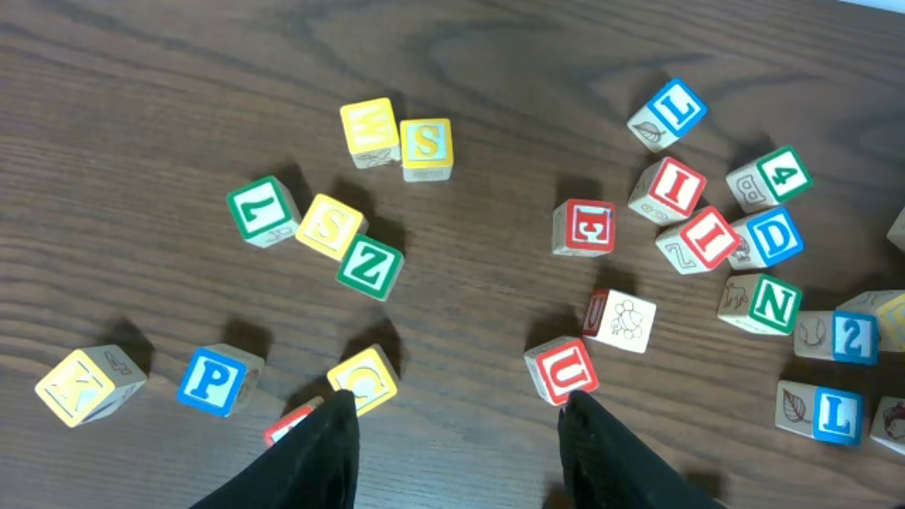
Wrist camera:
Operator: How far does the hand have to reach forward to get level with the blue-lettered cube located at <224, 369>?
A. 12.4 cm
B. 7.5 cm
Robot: A
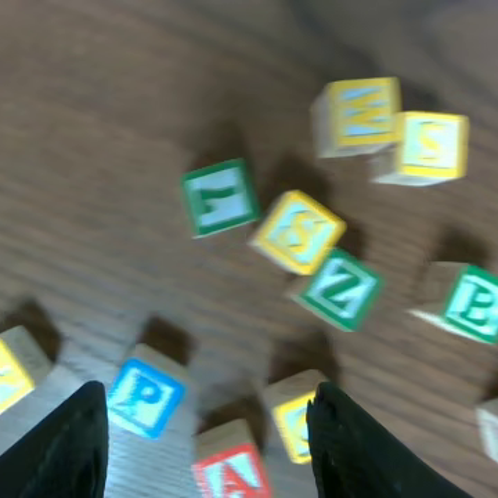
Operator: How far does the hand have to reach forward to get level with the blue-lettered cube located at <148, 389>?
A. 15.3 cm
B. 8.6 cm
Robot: B
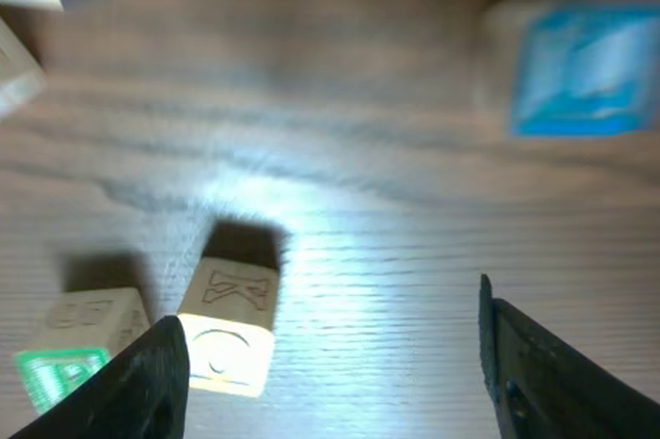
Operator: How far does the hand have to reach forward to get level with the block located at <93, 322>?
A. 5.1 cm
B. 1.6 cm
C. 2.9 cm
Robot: A
